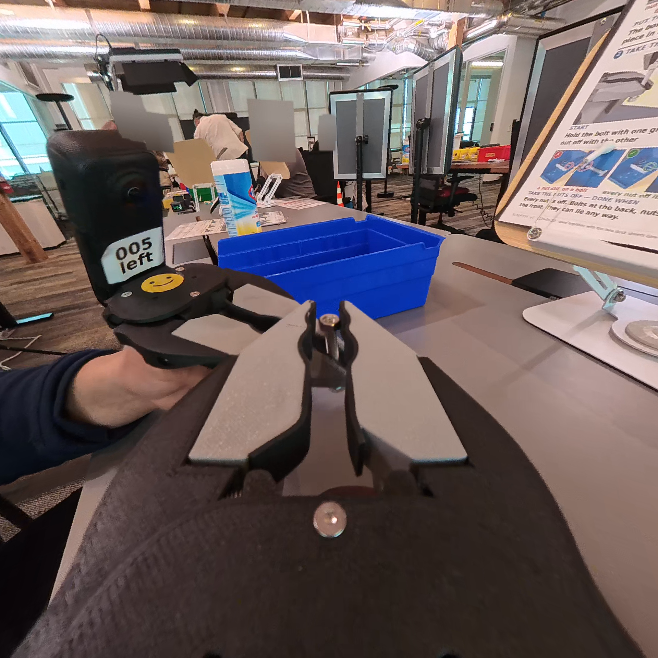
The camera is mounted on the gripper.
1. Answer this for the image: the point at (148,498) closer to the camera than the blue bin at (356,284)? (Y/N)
Y
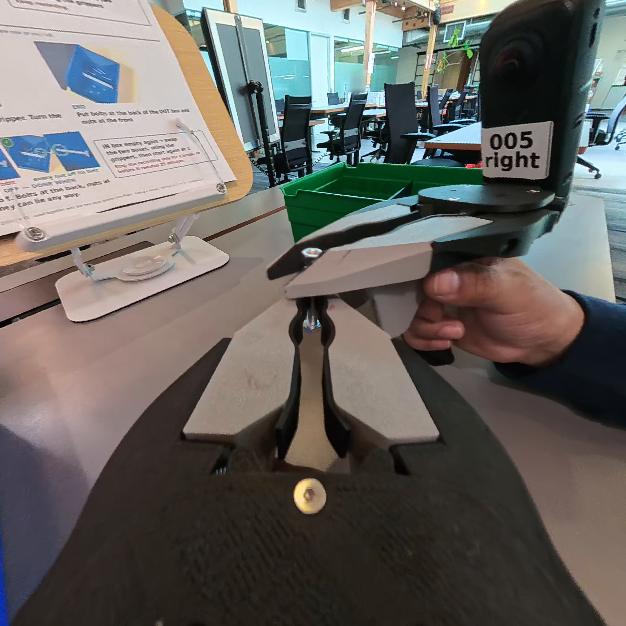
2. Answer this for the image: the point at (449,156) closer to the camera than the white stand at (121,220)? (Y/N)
N
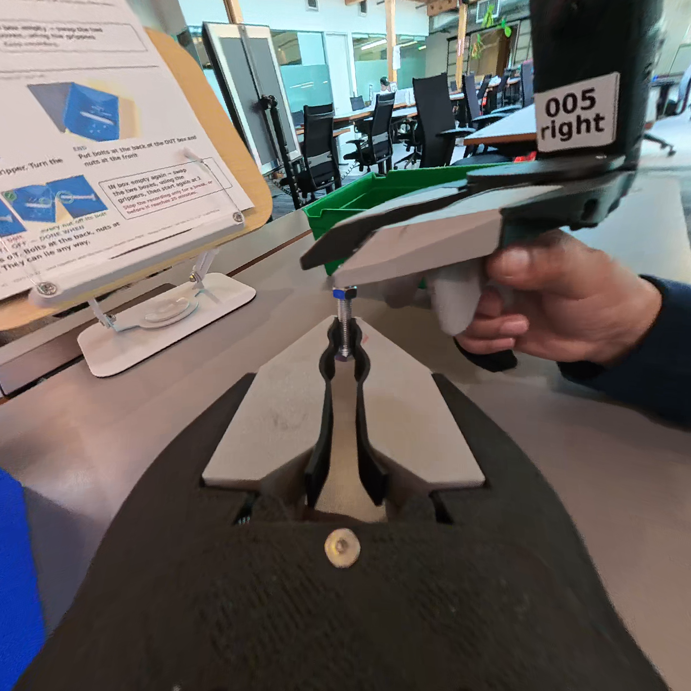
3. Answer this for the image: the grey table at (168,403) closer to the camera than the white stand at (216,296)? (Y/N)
Y
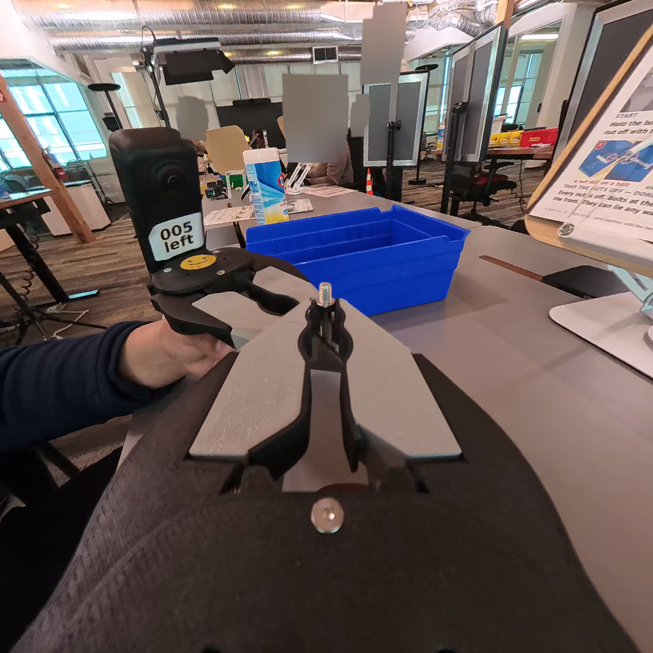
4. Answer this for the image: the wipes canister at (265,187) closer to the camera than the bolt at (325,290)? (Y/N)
N
